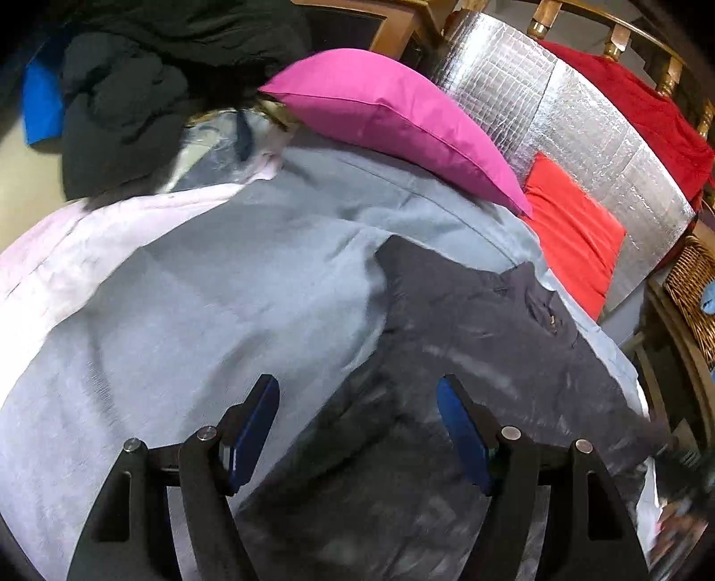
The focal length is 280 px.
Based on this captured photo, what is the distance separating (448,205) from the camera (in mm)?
374

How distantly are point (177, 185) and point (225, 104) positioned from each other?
161 millimetres

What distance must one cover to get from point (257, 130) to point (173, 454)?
16.95 inches

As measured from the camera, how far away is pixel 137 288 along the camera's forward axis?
7.03 inches

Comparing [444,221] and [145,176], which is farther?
[444,221]

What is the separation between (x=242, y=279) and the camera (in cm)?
22.0

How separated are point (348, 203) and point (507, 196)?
9.18 inches

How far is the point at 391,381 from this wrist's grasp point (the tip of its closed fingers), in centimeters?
5.6

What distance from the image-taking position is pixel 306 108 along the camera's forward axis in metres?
0.255

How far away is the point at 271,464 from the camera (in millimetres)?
124

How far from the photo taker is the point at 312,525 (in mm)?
108

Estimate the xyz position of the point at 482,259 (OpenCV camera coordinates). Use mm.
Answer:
(188, -72, 374)

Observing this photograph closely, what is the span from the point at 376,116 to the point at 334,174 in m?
0.115

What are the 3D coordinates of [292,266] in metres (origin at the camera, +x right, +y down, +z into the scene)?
(-0.058, -0.039, 0.248)

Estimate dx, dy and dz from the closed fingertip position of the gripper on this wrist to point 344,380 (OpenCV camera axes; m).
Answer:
(-0.007, 0.010, 0.036)

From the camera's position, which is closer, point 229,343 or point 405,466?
point 405,466

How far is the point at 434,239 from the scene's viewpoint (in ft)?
1.212

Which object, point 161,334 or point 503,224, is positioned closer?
point 161,334

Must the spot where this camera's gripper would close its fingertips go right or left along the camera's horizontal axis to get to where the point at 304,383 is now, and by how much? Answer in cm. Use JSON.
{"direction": "left", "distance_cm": 3.3}

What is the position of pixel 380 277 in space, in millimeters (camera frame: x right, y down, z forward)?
(24, -31, 274)

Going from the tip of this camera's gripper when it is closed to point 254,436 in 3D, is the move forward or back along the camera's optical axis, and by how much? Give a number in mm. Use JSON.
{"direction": "back", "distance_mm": 52}

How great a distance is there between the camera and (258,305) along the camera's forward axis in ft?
0.669

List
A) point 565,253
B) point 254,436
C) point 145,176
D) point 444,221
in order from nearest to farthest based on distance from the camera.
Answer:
point 254,436 → point 145,176 → point 444,221 → point 565,253

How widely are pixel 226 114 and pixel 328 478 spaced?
0.453 metres

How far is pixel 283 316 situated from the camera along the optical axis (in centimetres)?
20.4

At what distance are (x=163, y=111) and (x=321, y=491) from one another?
371mm

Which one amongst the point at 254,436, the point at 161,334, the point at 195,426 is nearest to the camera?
the point at 254,436
